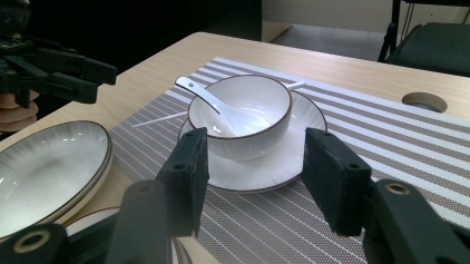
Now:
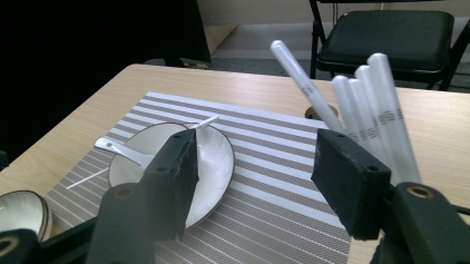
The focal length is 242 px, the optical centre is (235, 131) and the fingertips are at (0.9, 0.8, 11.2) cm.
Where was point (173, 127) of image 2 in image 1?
[260, 81]
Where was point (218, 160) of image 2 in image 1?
[300, 129]
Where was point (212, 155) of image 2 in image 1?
[293, 122]
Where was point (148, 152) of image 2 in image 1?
[230, 102]
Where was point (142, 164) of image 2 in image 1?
[221, 113]
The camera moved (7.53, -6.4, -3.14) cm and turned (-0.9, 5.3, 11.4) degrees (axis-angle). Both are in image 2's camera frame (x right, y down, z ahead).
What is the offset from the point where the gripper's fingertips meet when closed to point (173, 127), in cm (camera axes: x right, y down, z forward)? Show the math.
In image 1: (260, 81)
Lens distortion: small
With the camera's turn undone = (260, 81) rotated by (0.9, -5.3, -11.4) degrees = (227, 75)
Parallax in x = 227 − 173 = 54 px
Pixels from centre = 227 − 235 = -8 px
Depth = (focal length × move right − pixels from centre × move ahead) / parallax = (242 × 7.53 − (-8) × (-3.14)) / 54 = (1822.26 − 25.12) / 54 = 1797.14 / 54 = 33.3 cm
Right of the camera = (x − centre x) × depth / focal length = (173 − 235) × 33.3 / 242 = -8.5 cm
Down from the camera = (y − centre y) × depth / focal length = (127 − 131) × 33.3 / 242 = -0.6 cm
From the fingertips = (right, down, depth) − fingertips = (-8.5, -0.6, 33.3) − (0.9, 0.8, 11.2) = (-9.4, -1.4, 22.1) cm
Between the fingers? no
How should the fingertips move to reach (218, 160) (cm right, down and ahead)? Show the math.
In image 1: (300, 129)
Lens distortion: small
With the camera's turn undone = (300, 129) rotated by (0.9, -5.3, -11.4) degrees = (275, 115)
Parallax in x = 275 − 218 = 57 px
Pixels from centre = 275 − 235 = 40 px
Depth = (focal length × move right − pixels from centre × move ahead) / parallax = (242 × 7.53 − 40 × (-3.14)) / 57 = (1822.26 − (-125.6)) / 57 = 1947.86 / 57 = 34.2 cm
Right of the camera = (x − centre x) × depth / focal length = (218 − 235) × 34.2 / 242 = -2.4 cm
Down from the camera = (y − centre y) × depth / focal length = (160 − 131) × 34.2 / 242 = 4.1 cm
From the fingertips = (right, down, depth) − fingertips = (-2.4, 4.1, 34.2) − (0.9, 0.8, 11.2) = (-3.3, 3.3, 23.0) cm
Between the fingers? no
